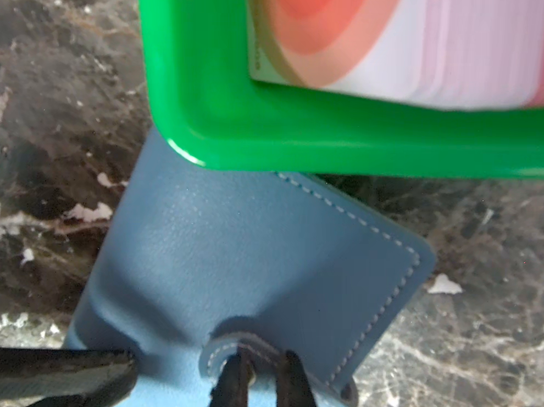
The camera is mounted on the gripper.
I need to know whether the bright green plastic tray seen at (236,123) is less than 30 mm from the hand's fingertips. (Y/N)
N.
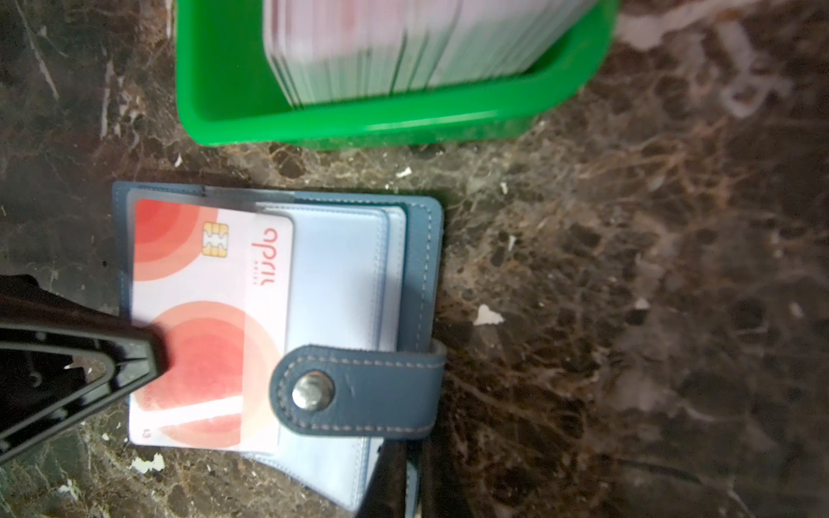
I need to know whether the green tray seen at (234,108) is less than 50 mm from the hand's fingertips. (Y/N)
N.
